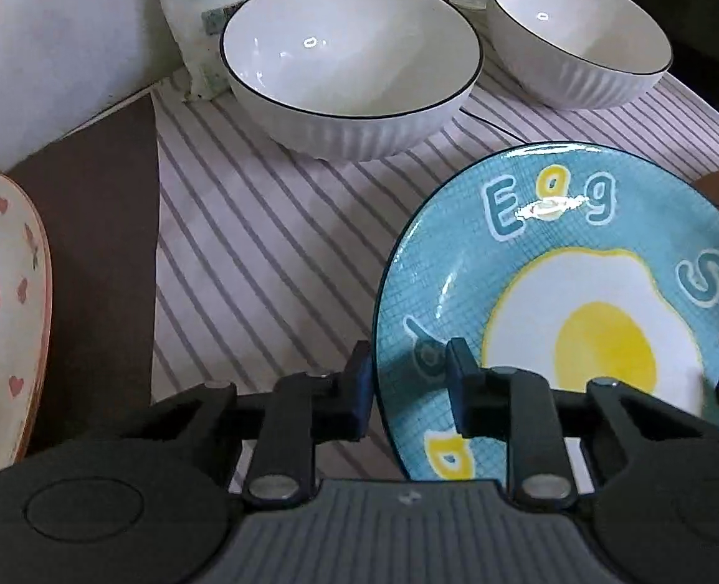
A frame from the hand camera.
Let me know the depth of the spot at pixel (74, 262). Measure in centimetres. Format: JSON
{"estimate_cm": 20}
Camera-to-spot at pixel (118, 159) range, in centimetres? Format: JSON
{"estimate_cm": 23}
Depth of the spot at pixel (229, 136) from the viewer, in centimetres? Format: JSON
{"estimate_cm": 23}
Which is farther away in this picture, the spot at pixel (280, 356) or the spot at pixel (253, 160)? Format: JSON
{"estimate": "spot at pixel (253, 160)"}
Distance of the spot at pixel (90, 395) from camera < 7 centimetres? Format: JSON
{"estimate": false}
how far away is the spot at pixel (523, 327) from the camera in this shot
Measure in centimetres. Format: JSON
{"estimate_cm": 18}
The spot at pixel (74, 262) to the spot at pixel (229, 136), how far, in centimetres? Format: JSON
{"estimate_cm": 11}
